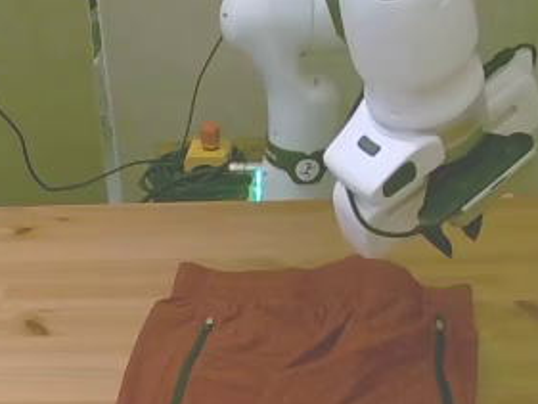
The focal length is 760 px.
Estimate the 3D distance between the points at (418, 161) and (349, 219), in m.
0.07
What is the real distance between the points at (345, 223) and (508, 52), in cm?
18.2
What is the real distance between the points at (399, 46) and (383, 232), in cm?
18.2
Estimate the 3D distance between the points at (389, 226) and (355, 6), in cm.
20.5
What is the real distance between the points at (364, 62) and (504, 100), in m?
0.16
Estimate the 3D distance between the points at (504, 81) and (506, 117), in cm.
3.4
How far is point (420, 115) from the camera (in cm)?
54.1
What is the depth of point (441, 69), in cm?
50.6
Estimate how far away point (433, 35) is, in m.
0.48
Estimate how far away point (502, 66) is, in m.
0.60
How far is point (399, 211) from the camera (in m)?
0.62
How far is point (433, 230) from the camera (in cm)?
67.9
